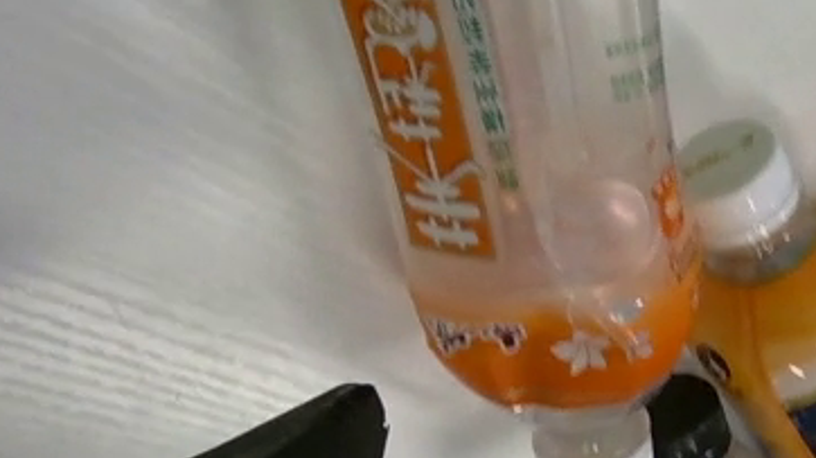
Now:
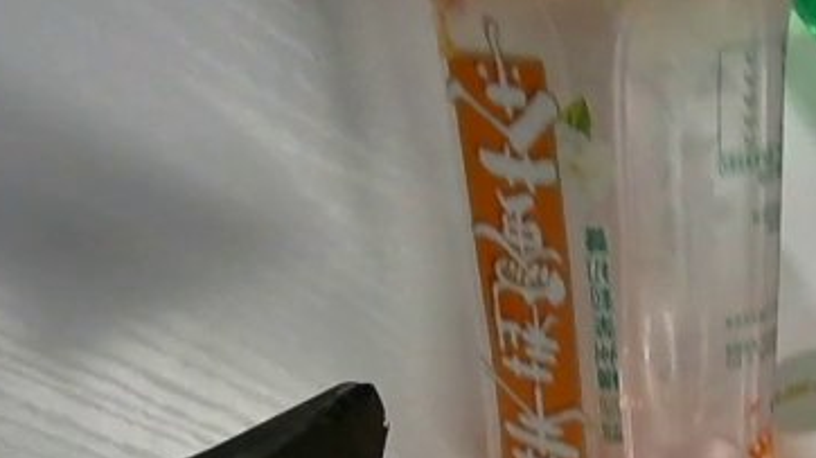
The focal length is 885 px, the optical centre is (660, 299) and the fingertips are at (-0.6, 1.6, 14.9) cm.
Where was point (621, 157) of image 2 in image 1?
out of view
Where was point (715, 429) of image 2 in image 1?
[612, 169]
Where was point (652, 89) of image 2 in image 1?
out of view
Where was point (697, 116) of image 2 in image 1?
out of view
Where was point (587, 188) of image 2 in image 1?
out of view
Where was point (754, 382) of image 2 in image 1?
[646, 118]
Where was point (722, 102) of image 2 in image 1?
out of view
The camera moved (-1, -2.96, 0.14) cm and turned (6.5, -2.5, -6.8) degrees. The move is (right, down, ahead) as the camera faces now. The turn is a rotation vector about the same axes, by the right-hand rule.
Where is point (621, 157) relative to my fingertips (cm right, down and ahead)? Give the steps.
Match in image 1: out of view, so can't triangulate
Estimated depth ≈ 13.4 cm
Right of the camera = (x - centre x) × depth / focal length = (621 - 660) × 13.4 / 885 = -0.6 cm
Down from the camera = (y - centre y) × depth / focal length = (157 - 299) × 13.4 / 885 = -2.2 cm
Offset = (right, down, depth) - fingertips = (-0.6, -2.2, 13.4) - (-0.6, 1.6, 14.9) = (0.0, -3.8, -1.5) cm
Between the fingers? no
